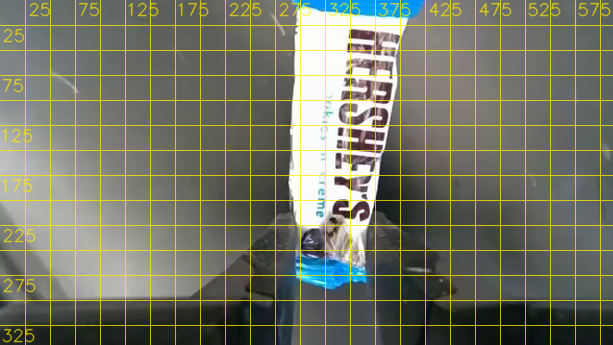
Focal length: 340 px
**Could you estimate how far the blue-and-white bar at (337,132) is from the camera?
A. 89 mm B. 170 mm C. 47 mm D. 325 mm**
A

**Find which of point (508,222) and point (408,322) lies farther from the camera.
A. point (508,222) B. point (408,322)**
A

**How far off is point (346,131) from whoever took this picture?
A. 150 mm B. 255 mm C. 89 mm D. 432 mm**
C

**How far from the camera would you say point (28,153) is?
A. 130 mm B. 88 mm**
A

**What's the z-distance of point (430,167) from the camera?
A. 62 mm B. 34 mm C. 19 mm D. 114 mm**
D

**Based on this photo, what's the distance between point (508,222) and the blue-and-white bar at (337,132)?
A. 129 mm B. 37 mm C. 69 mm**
C

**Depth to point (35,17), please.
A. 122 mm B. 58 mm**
A

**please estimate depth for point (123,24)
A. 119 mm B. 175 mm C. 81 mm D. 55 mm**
A

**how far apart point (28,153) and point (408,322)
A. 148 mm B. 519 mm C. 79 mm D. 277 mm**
A

